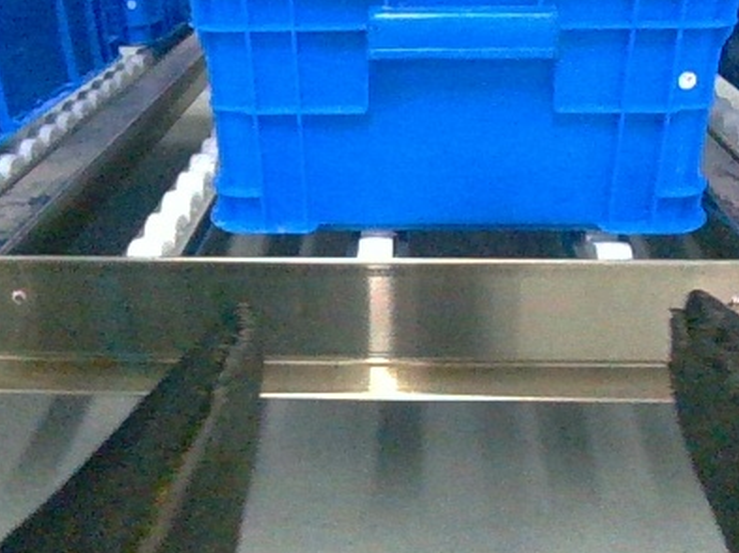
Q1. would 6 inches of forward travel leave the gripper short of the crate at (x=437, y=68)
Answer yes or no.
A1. Yes

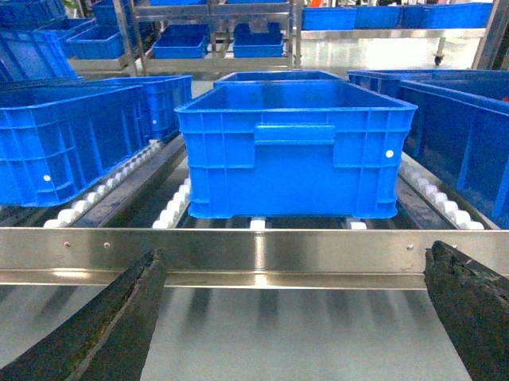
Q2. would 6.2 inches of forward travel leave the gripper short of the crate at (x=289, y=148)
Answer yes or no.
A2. Yes

